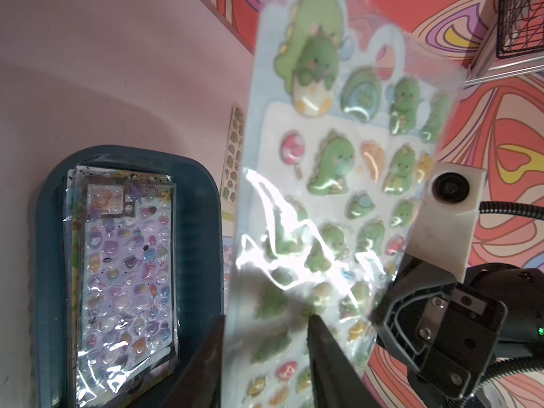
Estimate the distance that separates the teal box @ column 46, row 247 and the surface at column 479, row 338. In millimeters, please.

Around 299 millimeters

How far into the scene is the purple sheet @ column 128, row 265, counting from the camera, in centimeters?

Around 21.9 centimeters

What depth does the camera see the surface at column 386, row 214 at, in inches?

Around 3.9 inches

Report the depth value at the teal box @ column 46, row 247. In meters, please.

Around 0.163 meters

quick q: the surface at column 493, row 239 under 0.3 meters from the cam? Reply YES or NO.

NO

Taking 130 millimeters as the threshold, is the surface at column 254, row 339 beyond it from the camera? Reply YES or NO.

NO

